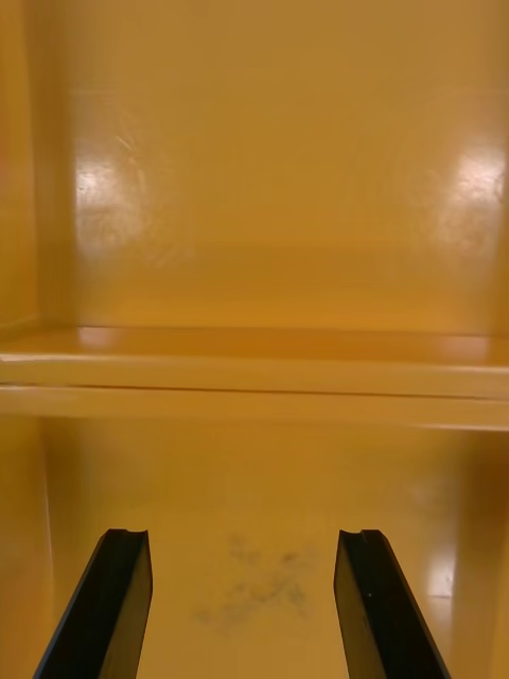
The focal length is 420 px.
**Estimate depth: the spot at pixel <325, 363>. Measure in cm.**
~19.0 centimeters

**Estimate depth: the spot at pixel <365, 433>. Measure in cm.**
~26.0 centimeters

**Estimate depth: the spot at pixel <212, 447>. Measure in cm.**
~26.5 centimeters

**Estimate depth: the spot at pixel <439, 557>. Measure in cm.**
~27.0 centimeters

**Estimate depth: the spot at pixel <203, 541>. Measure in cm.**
~27.5 centimeters

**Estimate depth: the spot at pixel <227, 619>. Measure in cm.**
~28.3 centimeters

